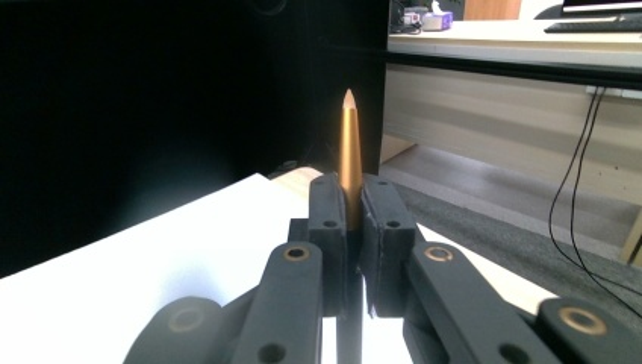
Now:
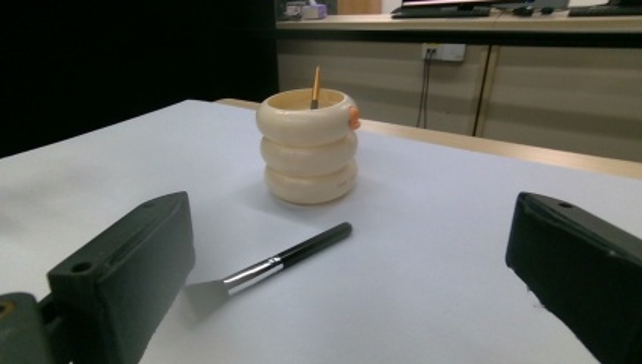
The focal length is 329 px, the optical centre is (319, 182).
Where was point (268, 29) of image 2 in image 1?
[380, 51]
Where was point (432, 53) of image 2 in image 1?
[606, 88]
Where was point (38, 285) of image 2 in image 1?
out of view
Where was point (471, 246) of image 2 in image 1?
out of view
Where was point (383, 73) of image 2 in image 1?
[524, 106]
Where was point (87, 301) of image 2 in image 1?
on the gripper
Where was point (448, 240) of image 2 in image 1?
out of view
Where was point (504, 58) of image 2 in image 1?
out of view
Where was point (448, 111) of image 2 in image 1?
[621, 166]
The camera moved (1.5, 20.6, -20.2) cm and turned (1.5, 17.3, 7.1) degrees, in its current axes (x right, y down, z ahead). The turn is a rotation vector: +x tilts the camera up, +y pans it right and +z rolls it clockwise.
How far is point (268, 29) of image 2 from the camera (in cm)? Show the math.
Same point in image 1: (380, 51)
Lens distortion: small
With the camera's turn undone = (380, 51) rotated by (-1.5, -17.3, -7.1) degrees = (264, 61)
Shift in y = 61 − 29 = 32 px
Pixels from centre = 61 − 182 = -121 px
Depth = (focal length × move down − pixels from centre × move ahead) / shift = (329 × 20.6 − (-121) × (-20.2)) / 32 = (6777.4 − 2444.2) / 32 = 4333.2 / 32 = 135.4 cm
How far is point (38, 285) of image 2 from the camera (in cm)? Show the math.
Same point in image 1: out of view, so can't triangulate
Estimated depth ≈ 25.7 cm
